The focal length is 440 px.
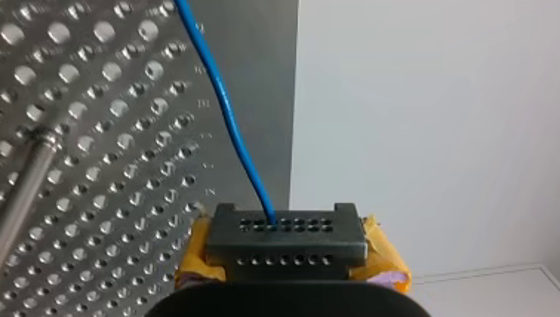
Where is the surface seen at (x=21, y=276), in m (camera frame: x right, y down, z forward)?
(-0.163, 0.075, 0.280)

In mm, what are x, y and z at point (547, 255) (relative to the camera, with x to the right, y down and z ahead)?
(864, 314, 1443)

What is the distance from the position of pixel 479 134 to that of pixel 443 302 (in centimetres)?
51.8

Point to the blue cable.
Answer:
(221,101)

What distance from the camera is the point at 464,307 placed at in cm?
130.2

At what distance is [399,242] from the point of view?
4.275ft

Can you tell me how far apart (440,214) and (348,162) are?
0.353 metres

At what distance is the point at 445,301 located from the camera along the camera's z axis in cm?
131.7

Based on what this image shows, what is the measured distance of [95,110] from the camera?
0.755 ft

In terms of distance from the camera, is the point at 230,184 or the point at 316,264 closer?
the point at 316,264

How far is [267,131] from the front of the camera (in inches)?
9.98

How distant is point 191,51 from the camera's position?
222mm

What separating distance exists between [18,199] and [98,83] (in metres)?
0.067

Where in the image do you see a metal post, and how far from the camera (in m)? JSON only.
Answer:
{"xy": [14, 209], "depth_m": 0.185}

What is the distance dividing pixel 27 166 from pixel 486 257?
144.7 cm

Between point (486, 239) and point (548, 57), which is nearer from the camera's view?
point (548, 57)

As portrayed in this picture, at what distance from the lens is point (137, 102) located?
0.760 ft

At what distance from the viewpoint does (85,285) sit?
0.293 metres

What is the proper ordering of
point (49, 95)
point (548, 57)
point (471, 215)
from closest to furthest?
point (49, 95) → point (548, 57) → point (471, 215)
